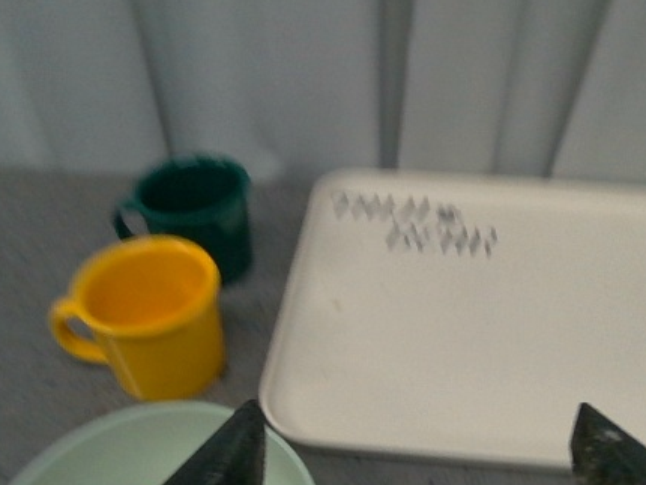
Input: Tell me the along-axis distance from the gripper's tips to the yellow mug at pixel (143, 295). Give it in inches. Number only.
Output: 9.3
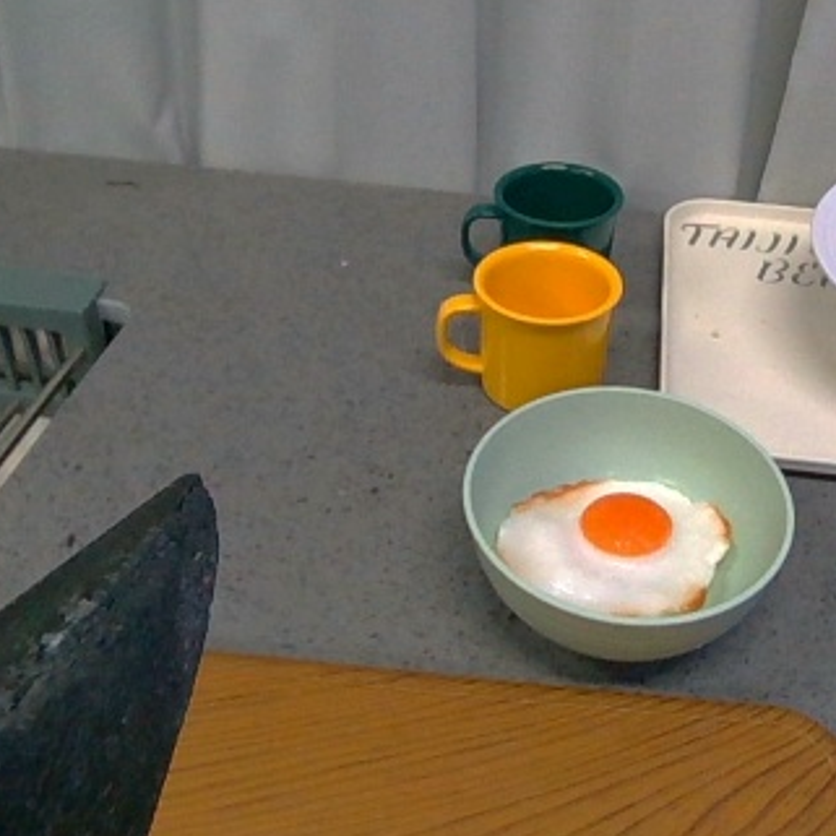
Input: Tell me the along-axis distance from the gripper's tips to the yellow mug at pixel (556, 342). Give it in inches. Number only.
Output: 14.5
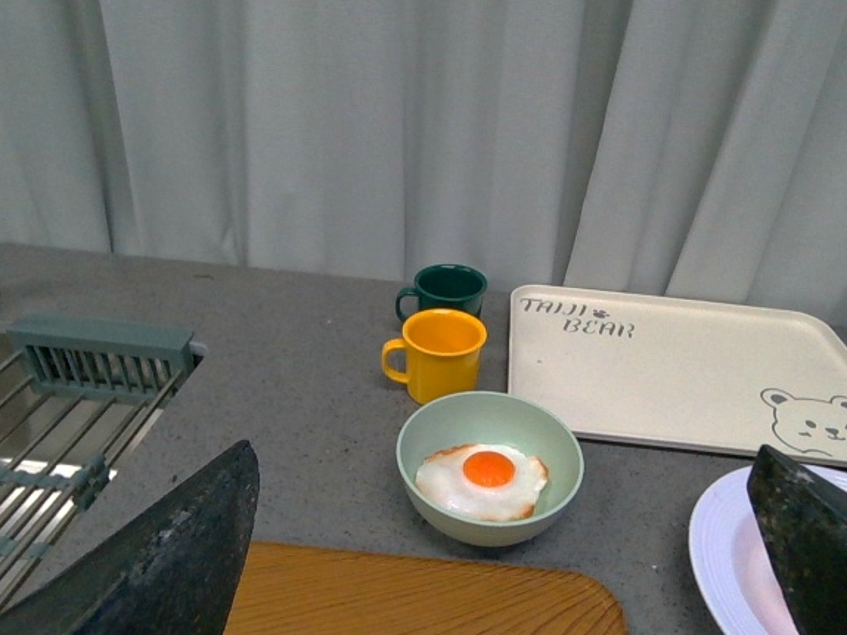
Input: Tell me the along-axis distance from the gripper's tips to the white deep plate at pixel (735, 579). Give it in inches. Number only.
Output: 7.0
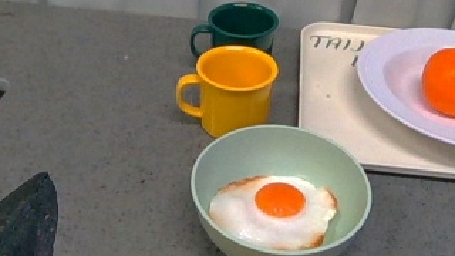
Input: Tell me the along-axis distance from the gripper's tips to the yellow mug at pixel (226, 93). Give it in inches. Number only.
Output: 14.4
